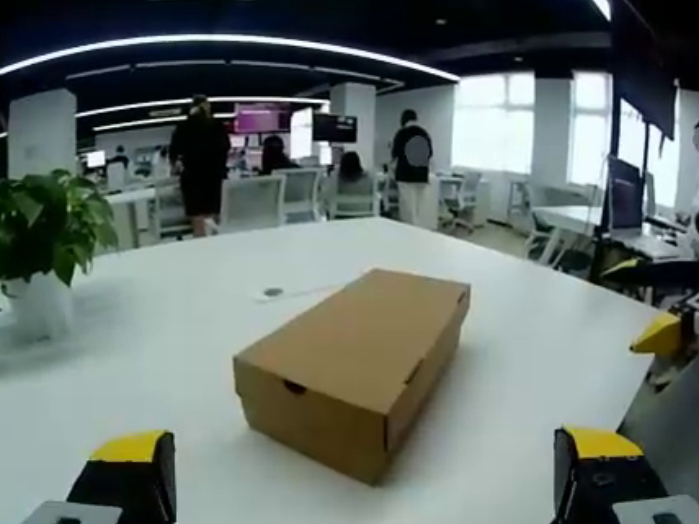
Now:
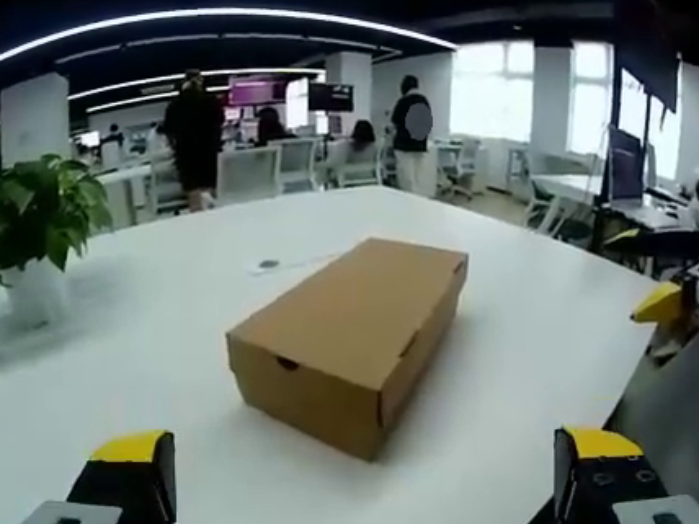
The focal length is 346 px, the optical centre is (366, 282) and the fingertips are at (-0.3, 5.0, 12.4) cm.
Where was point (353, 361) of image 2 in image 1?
[359, 386]
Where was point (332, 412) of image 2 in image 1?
[337, 437]
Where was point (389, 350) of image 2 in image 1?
[395, 376]
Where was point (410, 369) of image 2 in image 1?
[414, 397]
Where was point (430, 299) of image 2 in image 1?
[433, 329]
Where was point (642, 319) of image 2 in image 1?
[641, 350]
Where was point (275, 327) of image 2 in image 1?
[278, 352]
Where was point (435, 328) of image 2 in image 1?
[438, 358]
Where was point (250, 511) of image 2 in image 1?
out of view
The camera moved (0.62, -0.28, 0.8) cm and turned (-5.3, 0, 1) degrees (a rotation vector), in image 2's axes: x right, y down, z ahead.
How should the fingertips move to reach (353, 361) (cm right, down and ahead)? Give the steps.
In image 1: (359, 386)
Lens distortion: small
Without the rotation = (359, 386) rotated by (5.3, 0, -1) degrees = (361, 352)
Parallax in y = 352 - 361 = -9 px, too small to triangulate
Depth by eye ~ 26.1 cm
Right of the camera = (x - centre x) * depth / focal length = (353 - 366) * 26.1 / 346 = -1.0 cm
Down from the camera = (y - centre y) * depth / focal length = (361 - 282) * 26.1 / 346 = 6.0 cm
Offset = (right, down, depth) - fingertips = (-1.0, 6.0, 26.1) - (-0.3, 5.0, 12.4) = (-0.7, 1.0, 13.7) cm
If I closed now, would that point be between the fingertips? no
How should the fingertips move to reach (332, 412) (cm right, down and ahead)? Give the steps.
In image 1: (337, 437)
Lens distortion: too large to triangulate
Depth by eye ~ 26.5 cm
Right of the camera ~ -2.8 cm
Down from the camera ~ 10.5 cm
Offset = (right, down, depth) - fingertips = (-2.8, 10.5, 26.5) - (-0.3, 5.0, 12.4) = (-2.5, 5.5, 14.1) cm
If I closed now, would that point be between the fingertips? no
